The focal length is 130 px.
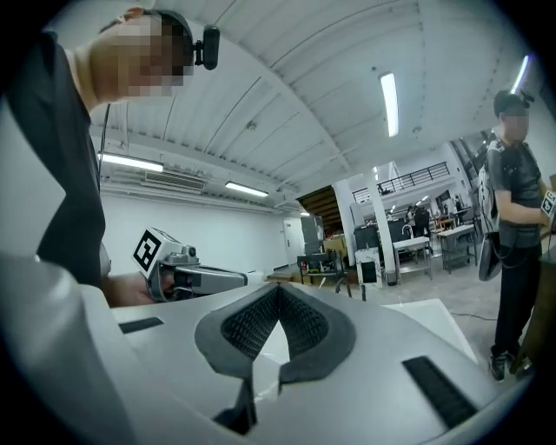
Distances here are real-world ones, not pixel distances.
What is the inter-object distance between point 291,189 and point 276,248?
255.6 cm

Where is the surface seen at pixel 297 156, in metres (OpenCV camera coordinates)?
(0.393, -1.304, 2.607)

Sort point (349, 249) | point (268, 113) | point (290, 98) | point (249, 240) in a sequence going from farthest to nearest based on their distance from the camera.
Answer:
1. point (249, 240)
2. point (349, 249)
3. point (268, 113)
4. point (290, 98)

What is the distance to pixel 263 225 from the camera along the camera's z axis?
199.42 inches

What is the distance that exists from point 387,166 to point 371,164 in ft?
21.420

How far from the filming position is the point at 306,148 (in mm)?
2355

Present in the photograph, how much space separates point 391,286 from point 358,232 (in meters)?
1.491

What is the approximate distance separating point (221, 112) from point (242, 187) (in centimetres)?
162.7

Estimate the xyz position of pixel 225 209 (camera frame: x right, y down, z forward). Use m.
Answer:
(-1.724, -0.276, 4.037)

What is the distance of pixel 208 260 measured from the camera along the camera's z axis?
3286 mm

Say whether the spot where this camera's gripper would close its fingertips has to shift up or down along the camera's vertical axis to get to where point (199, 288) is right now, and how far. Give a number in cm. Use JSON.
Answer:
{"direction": "down", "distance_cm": 3.9}

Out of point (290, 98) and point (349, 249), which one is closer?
point (290, 98)

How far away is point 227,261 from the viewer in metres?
3.676

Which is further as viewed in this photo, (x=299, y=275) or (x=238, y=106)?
(x=299, y=275)

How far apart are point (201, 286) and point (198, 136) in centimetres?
236.5

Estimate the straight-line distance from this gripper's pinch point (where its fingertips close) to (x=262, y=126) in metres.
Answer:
2.213

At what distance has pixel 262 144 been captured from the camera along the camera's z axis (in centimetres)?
214.0

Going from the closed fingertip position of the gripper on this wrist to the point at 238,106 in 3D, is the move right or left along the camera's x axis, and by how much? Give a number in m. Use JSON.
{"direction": "left", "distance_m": 0.518}

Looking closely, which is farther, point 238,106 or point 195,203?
point 195,203

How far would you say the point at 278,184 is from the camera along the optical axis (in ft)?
10.633

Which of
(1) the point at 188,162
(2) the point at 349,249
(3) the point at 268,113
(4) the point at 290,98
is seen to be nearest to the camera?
(4) the point at 290,98

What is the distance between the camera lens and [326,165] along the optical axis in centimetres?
301.2

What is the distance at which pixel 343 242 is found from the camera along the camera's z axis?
307.6cm

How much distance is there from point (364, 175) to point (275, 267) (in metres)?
4.351

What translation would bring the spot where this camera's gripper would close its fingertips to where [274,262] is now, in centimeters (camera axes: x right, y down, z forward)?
(-15.2, 168.1, 493.9)

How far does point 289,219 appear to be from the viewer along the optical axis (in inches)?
223.25

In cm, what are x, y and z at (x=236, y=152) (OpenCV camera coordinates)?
(-78.7, -123.0, 223.1)
